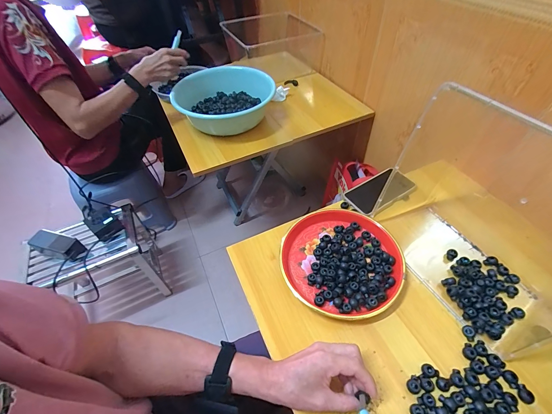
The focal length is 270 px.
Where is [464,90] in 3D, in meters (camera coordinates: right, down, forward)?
(0.243, -0.150, 0.348)

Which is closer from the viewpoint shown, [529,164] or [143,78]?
[529,164]

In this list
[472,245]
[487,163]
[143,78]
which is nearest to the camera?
[472,245]

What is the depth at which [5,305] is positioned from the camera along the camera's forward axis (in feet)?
0.816

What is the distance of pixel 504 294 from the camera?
0.454 meters

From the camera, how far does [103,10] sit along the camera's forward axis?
1186 millimetres

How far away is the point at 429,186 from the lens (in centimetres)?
61.7

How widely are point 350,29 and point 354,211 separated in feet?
2.071

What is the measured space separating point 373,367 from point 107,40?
172.4 centimetres

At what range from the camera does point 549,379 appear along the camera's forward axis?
0.384 m

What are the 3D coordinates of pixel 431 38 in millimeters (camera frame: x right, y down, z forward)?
(355, -386, 618)

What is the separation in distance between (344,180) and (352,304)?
0.610 m

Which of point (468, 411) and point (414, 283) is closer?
point (468, 411)

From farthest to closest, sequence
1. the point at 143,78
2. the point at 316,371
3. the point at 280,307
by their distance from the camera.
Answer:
the point at 143,78 → the point at 280,307 → the point at 316,371

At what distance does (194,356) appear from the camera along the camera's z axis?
366 millimetres

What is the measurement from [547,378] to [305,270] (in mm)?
375

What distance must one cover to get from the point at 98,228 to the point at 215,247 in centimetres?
44.2

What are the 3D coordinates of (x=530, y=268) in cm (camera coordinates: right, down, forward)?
(46.6, 11.2, 49.4)

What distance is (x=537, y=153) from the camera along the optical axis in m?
0.518

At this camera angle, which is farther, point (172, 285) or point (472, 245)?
point (172, 285)

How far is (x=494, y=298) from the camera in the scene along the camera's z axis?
0.446m

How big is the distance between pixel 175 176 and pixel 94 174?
0.404m

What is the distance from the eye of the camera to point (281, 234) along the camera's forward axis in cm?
56.1
